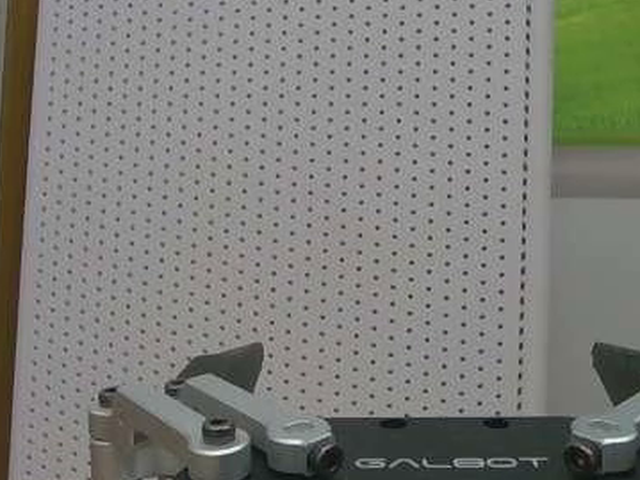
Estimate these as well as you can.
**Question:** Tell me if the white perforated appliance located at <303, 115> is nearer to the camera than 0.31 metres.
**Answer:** No

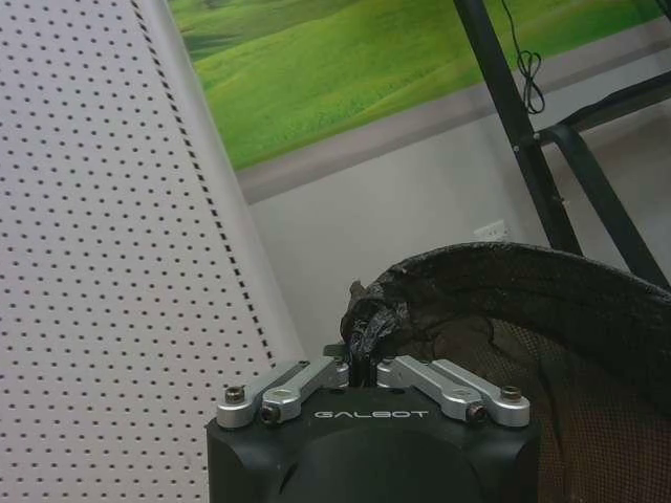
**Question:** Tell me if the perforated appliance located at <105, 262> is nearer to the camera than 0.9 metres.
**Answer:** Yes

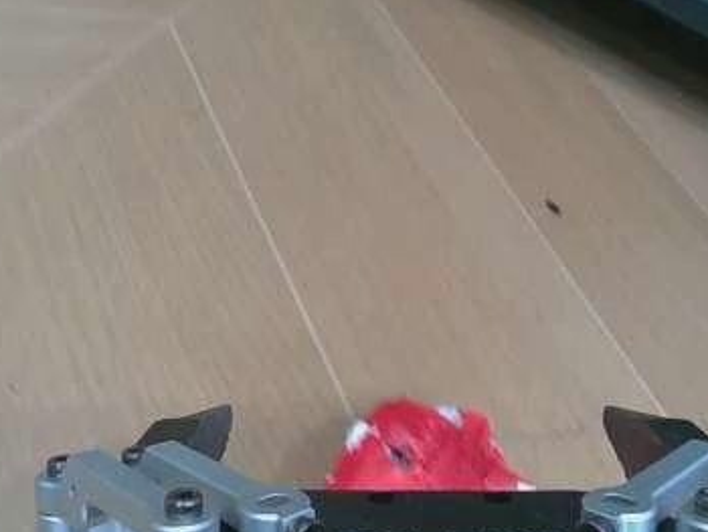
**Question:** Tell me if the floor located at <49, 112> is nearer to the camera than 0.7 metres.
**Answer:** Yes

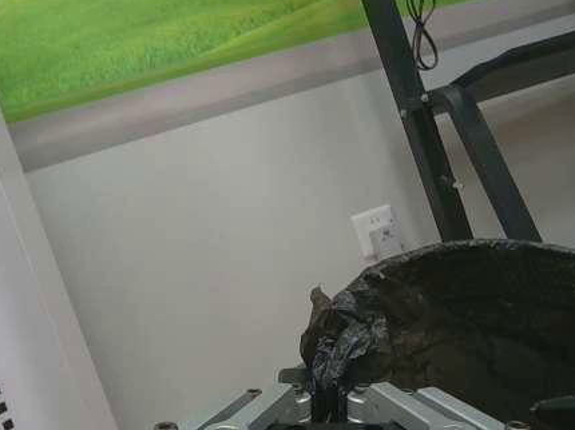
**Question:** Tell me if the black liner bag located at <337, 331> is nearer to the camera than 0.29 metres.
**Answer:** Yes

